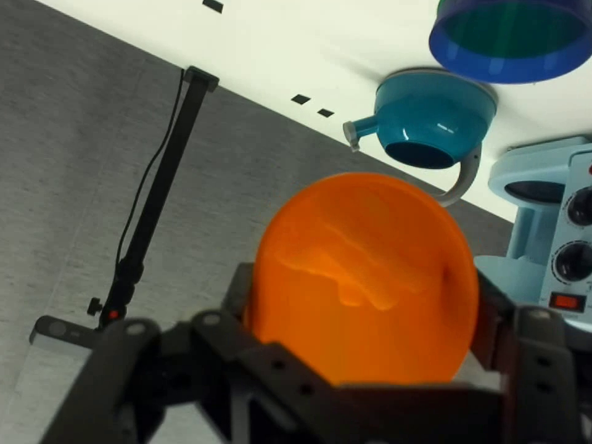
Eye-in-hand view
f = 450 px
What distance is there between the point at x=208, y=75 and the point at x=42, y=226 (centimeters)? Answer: roughly 57.6 cm
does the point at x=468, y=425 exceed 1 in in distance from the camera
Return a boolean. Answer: true
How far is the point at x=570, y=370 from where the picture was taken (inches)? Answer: roughly 3.7 in
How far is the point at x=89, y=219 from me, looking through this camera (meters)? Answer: roughly 0.988 m
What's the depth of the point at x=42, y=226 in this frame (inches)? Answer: roughly 37.6 in
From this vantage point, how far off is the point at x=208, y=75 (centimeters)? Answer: roughly 64.0 cm
